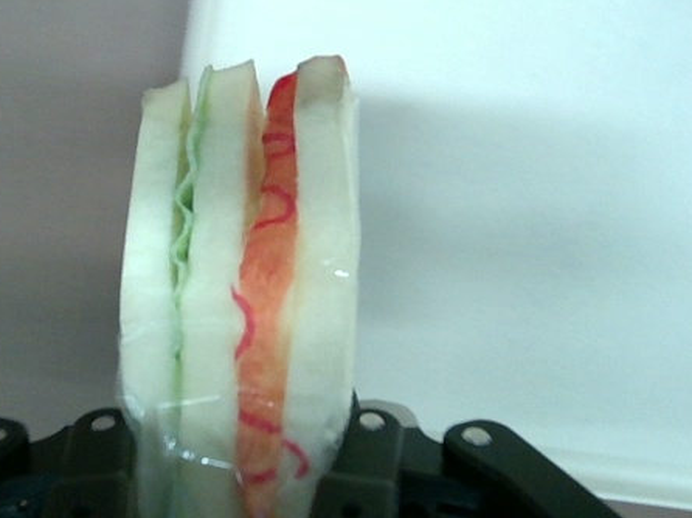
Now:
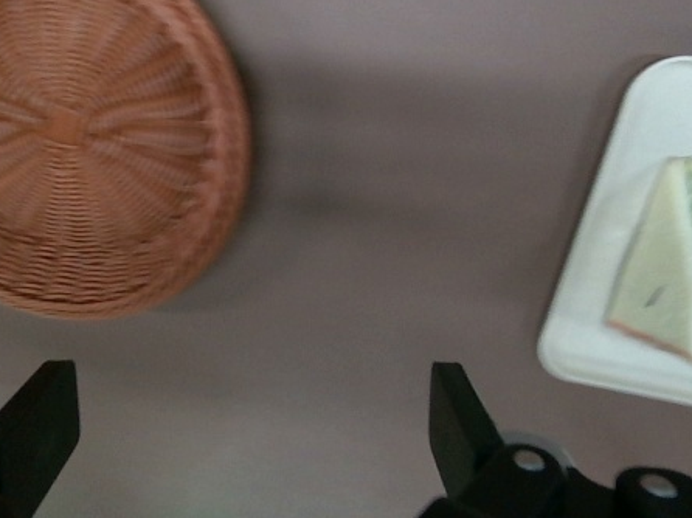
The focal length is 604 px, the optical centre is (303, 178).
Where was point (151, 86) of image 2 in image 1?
out of view
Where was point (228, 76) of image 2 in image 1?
out of view
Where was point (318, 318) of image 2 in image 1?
out of view
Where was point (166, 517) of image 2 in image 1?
out of view
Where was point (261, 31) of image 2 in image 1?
out of view
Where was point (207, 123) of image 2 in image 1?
out of view
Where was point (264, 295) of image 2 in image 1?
out of view
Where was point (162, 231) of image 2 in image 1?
out of view
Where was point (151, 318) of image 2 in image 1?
out of view
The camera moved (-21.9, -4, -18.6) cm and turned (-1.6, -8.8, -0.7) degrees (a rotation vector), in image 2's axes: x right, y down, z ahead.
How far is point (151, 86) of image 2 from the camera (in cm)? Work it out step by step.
Match in image 1: out of view, so can't triangulate
Depth by eye ≈ 44.6 cm
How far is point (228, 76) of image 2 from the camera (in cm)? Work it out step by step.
Match in image 1: out of view, so can't triangulate
Depth by eye ≈ 39.3 cm
